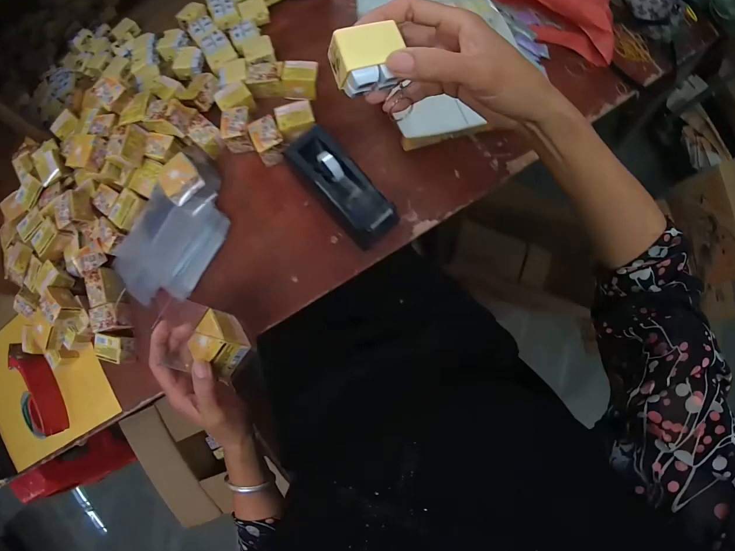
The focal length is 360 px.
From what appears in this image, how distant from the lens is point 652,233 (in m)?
0.24

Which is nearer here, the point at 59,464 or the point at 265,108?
the point at 265,108

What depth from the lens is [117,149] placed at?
0.36 metres

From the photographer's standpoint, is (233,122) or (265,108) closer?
(233,122)

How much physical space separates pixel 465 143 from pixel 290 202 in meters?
0.26

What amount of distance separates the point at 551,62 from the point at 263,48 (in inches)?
18.91

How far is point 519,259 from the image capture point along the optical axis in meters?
1.06

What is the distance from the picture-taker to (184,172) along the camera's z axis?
0.39 m

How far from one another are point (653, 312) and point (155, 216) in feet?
1.91

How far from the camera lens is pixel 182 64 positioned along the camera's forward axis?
16.83 inches

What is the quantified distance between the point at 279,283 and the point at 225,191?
15.0 centimetres

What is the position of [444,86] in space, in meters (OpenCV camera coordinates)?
(0.063, -0.150, 0.255)

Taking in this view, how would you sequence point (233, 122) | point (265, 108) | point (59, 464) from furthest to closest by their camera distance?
point (59, 464), point (265, 108), point (233, 122)

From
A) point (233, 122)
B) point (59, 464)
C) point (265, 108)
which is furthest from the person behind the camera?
point (59, 464)

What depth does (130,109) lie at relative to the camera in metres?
0.38

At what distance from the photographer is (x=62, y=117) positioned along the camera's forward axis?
369 millimetres

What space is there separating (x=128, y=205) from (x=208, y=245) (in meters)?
0.13

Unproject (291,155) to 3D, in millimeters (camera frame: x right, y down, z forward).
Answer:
(-88, -139, 394)

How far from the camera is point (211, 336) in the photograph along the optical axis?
0.31 meters

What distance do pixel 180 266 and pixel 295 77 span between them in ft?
0.97

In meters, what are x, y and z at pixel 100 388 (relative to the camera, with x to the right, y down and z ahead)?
(-0.402, 0.179, 0.413)

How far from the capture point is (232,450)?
32.8cm
